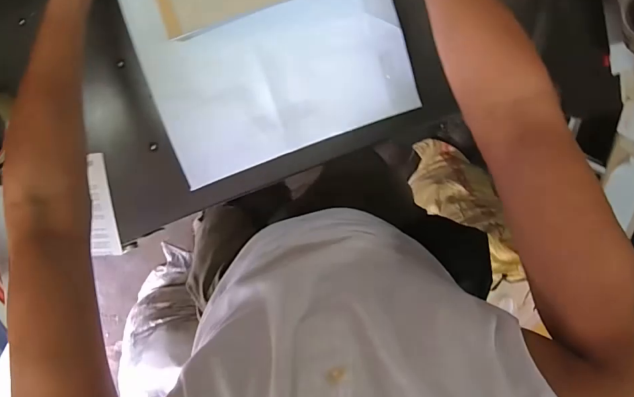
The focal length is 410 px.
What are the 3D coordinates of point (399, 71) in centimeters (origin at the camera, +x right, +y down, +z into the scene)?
(10.5, -16.2, 50.4)

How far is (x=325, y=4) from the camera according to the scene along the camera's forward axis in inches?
18.34

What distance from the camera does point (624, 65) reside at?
0.56m

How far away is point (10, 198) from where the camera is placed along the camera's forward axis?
0.860 feet

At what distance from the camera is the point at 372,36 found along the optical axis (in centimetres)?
48.6

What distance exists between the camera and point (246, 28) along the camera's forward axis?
1.518 feet

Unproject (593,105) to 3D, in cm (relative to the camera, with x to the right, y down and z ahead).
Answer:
(80.3, -26.7, 98.3)

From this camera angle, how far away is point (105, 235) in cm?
53.1

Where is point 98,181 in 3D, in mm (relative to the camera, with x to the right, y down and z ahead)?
(-298, -21, 505)

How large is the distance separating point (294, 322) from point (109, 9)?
0.42 m

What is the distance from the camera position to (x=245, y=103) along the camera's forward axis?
0.49m

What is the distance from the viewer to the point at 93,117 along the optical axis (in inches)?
18.64

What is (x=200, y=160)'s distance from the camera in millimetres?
504
